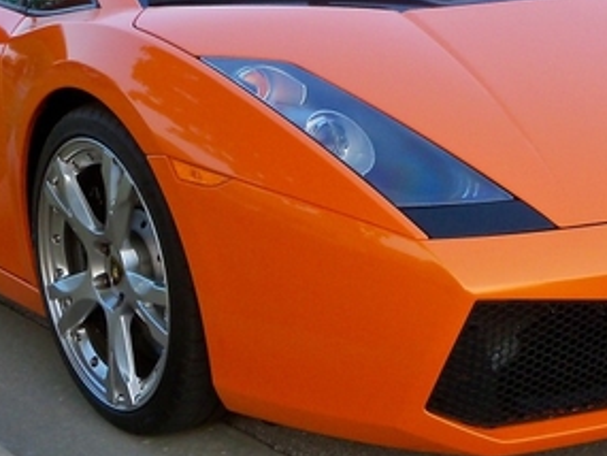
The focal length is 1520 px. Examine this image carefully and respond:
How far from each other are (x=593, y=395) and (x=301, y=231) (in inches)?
23.9

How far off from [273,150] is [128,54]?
50cm

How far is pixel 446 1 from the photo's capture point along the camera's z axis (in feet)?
10.9

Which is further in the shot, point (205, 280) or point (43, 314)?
point (43, 314)

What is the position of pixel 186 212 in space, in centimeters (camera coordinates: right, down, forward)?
(-23, -3, 293)

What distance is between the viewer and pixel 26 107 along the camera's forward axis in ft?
11.4

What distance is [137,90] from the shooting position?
10.1 ft

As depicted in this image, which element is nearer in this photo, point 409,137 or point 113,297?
point 409,137

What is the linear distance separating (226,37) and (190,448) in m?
0.88

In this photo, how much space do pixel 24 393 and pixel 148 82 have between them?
996 millimetres

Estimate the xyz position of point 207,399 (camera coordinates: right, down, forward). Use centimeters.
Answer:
(-20, 35, 315)

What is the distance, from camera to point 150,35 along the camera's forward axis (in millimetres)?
3152

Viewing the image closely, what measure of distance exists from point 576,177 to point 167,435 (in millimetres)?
1102

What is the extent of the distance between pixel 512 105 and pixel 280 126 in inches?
17.7

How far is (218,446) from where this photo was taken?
3275 mm

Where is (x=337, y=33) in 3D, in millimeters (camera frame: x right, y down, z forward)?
(69, -396, 3076)

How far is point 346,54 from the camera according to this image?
2992 millimetres

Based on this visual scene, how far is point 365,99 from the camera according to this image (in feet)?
9.39

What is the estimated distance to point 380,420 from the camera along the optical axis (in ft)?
9.01

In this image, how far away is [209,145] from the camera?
9.51 feet

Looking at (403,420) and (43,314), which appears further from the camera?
(43,314)
